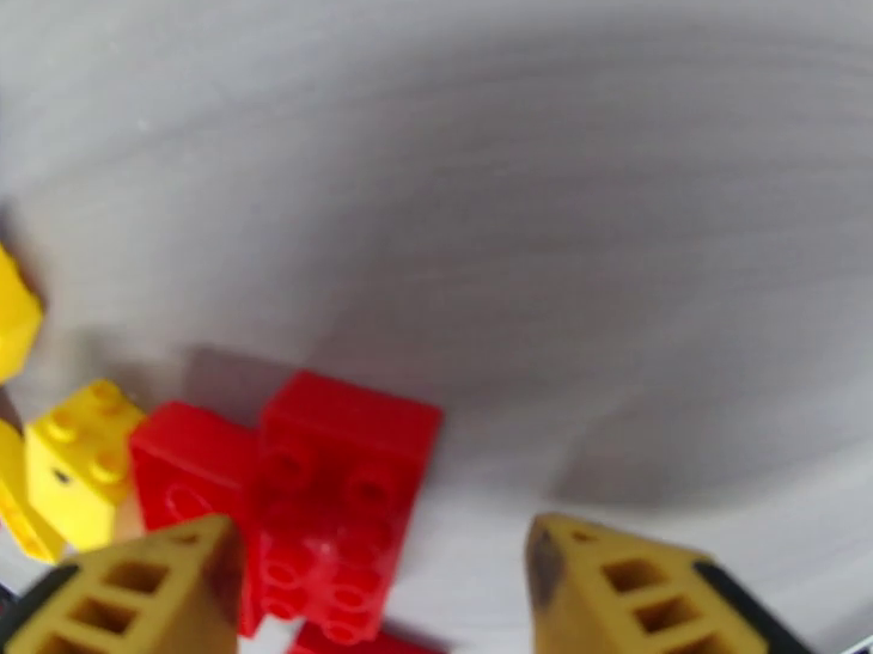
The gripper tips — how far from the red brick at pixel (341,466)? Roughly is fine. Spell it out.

Two centimetres

